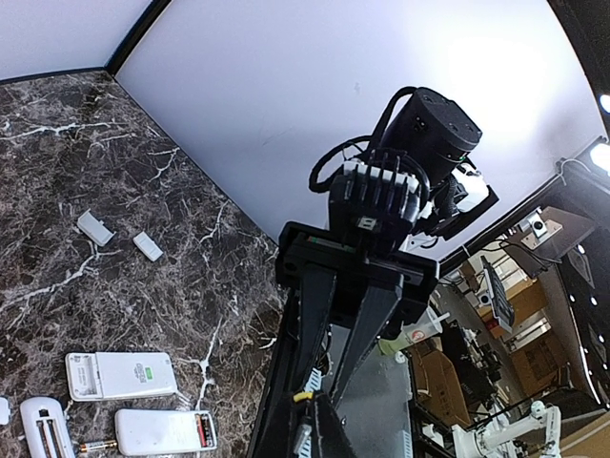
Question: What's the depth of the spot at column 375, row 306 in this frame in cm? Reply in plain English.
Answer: The distance between the lens and the spot at column 375, row 306 is 17.1 centimeters.

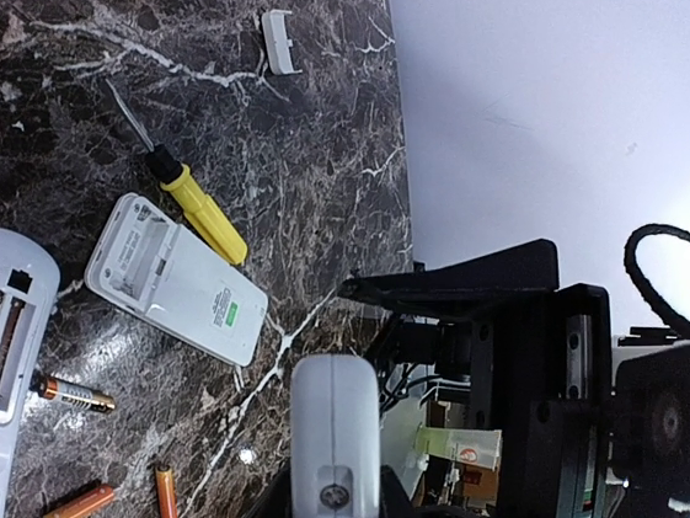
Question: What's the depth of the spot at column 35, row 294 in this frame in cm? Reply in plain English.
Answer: The distance between the lens and the spot at column 35, row 294 is 13.6 centimeters.

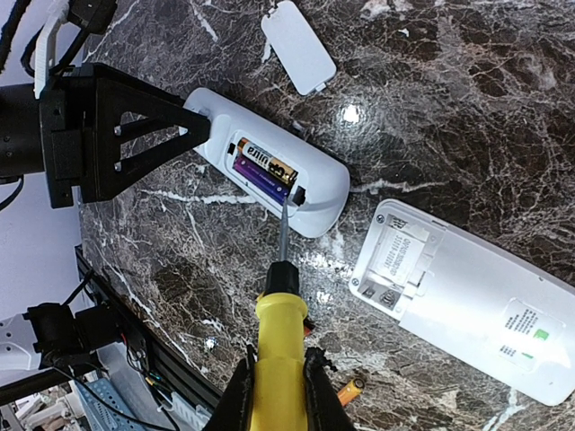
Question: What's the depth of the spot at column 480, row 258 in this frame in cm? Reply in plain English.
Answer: The distance between the lens and the spot at column 480, row 258 is 11.0 centimeters.

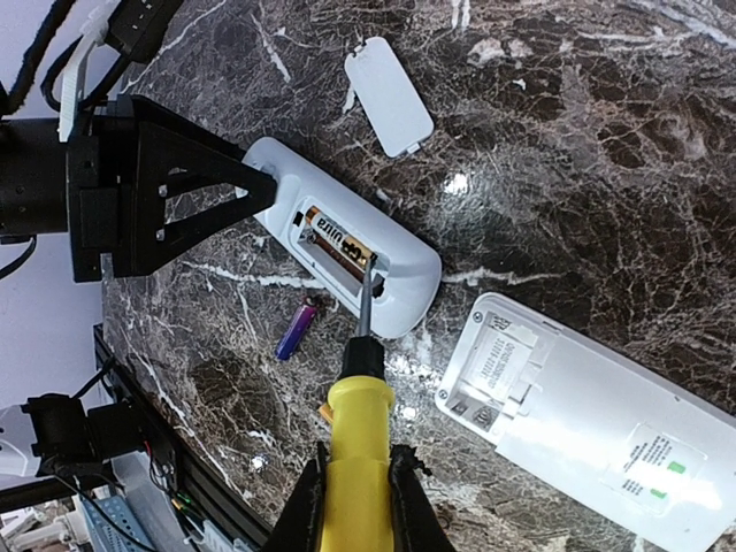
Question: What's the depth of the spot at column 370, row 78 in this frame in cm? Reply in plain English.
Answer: The distance between the lens and the spot at column 370, row 78 is 17.2 centimeters.

